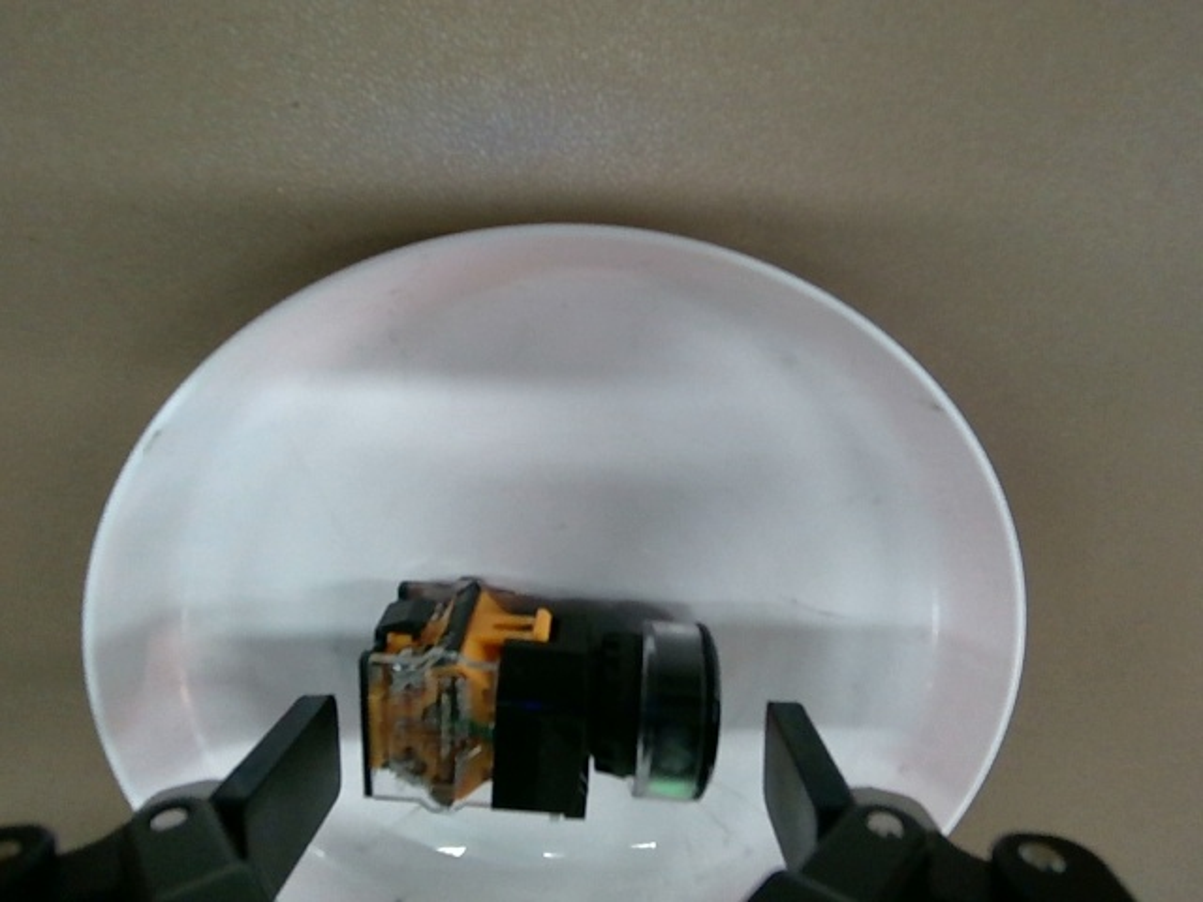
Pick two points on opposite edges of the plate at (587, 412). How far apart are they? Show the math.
Physical size ≈ 17.1 cm
Edge pixels: (91, 563), (1019, 563)
Apparent size = 1019 - 91 = 928 px
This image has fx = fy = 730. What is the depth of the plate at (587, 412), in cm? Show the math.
Depth = focal length × physical size / apparent size = 730 × 17.1 / 928 = 13.5 cm
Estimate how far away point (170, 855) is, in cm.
9.8
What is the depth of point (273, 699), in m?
0.16
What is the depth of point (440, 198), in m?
0.13
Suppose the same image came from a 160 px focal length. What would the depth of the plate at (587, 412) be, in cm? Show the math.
Depth = focal length × physical size / apparent size = 160 × 17.1 / 928 = 2.9 cm
